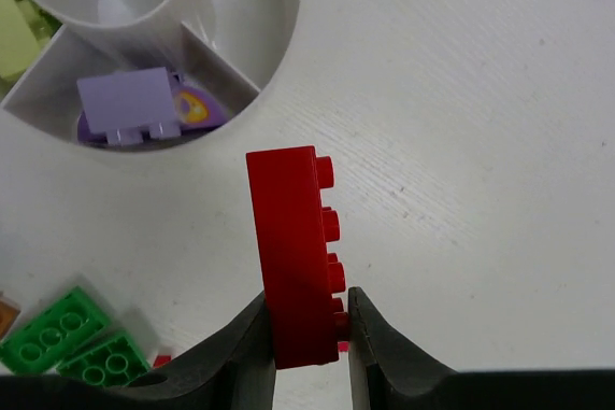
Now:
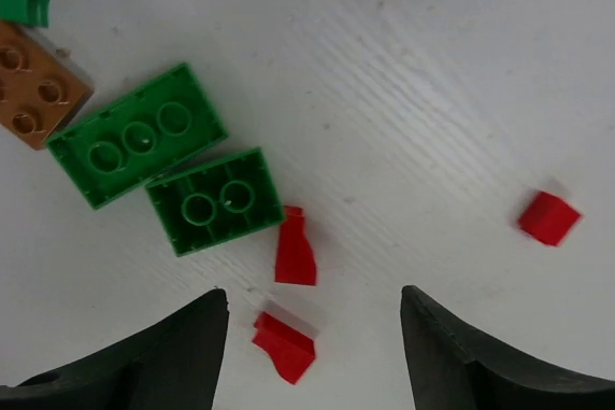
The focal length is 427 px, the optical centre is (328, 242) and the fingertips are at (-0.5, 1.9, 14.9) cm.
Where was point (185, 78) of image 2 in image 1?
[73, 298]
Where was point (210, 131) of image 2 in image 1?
[95, 325]
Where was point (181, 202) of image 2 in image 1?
[81, 373]
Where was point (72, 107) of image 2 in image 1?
[6, 326]
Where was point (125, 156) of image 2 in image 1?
[43, 349]
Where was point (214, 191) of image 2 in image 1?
[102, 362]
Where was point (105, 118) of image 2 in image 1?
[28, 329]
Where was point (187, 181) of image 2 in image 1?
[83, 360]
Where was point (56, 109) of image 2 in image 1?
out of view
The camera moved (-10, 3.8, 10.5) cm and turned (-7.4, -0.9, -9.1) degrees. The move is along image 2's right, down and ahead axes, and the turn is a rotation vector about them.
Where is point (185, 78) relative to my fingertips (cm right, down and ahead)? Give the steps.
Match in image 1: (73, 298)
Lens distortion: small
Without the rotation = (73, 298) rotated by (7.4, 0.9, 9.1) degrees = (81, 203)
Parallax in y = 203 - 78 = 125 px
Pixels from centre = 203 - 242 = -39 px
Depth = (focal length * move down - pixels from centre * move ahead) / parallax = (427 * 3.8 - (-39) * 10.5) / 125 = (1622.6 - (-409.5)) / 125 = 2032.1 / 125 = 16.3 cm
Right of the camera = (x - centre x) * depth / focal length = (185 - 328) * 16.3 / 427 = -5.5 cm
Down from the camera = (y - centre y) * depth / focal length = (78 - 242) * 16.3 / 427 = -6.3 cm
Offset = (right, down, depth) - fingertips = (-5.5, -6.3, 16.3) - (-0.5, 1.9, 14.9) = (-5.0, -8.2, 1.4) cm
Between the fingers? no
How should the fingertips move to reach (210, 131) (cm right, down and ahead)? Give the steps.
Match in image 1: (95, 325)
Lens distortion: small
Without the rotation = (95, 325) rotated by (7.4, 0.9, 9.1) degrees = (100, 232)
Parallax in x = 100 - 210 = -110 px
Pixels from centre = 100 - 328 = -228 px
Depth = (focal length * move right - pixels from centre * move ahead) / parallax = (427 * (-10) - (-228) * 10.5) / (-110) = (-4270 - (-2394)) / (-110) = -1876 / (-110) = 17.1 cm
Right of the camera = (x - centre x) * depth / focal length = (210 - 328) * 17.1 / 427 = -4.7 cm
Down from the camera = (y - centre y) * depth / focal length = (131 - 242) * 17.1 / 427 = -4.4 cm
Offset = (right, down, depth) - fingertips = (-4.7, -4.4, 17.1) - (-0.5, 1.9, 14.9) = (-4.2, -6.3, 2.2) cm
Between the fingers? no
